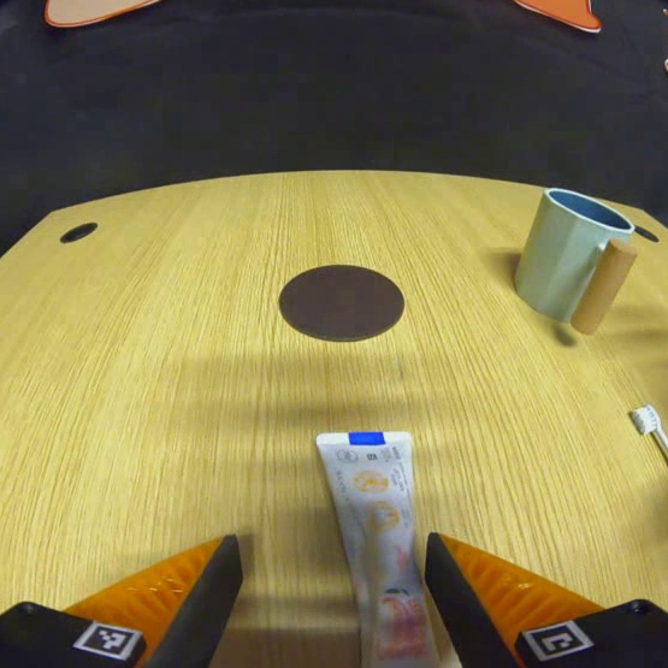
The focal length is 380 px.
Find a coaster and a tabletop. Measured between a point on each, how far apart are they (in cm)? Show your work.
Coaster: at (342, 302), depth ~ 27.5 cm
Tabletop: at (71, 420), depth ~ 20.6 cm
Offset across the image ~ 19.9 cm
Depth offset = 27.5 - 20.6 = 6.9 cm
Distance = sqrt(offset across the image**2 + depth offset**2) = sqrt(19.9**2 + 6.9**2) = 21.1 cm
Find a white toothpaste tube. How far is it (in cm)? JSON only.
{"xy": [380, 565], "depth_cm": 14.9}
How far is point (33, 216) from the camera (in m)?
0.462
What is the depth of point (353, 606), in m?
0.145
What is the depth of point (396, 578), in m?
0.143
